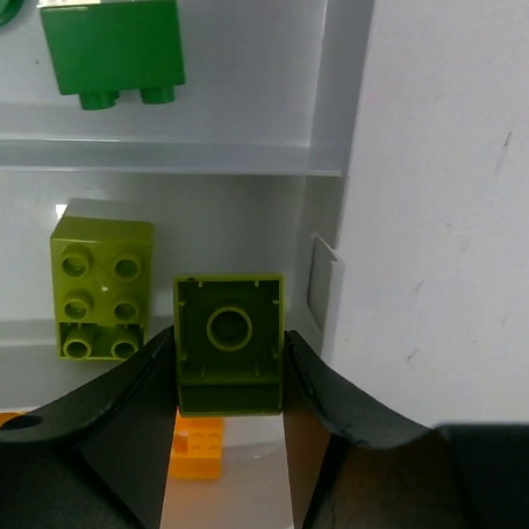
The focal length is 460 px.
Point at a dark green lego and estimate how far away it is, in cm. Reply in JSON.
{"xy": [113, 50], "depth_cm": 11.0}
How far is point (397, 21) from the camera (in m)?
0.15
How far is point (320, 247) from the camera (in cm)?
15.7
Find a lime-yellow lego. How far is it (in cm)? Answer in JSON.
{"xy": [228, 331], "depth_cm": 13.9}
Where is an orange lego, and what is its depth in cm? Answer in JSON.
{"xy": [197, 444], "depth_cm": 21.1}
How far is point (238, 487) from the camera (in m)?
0.22
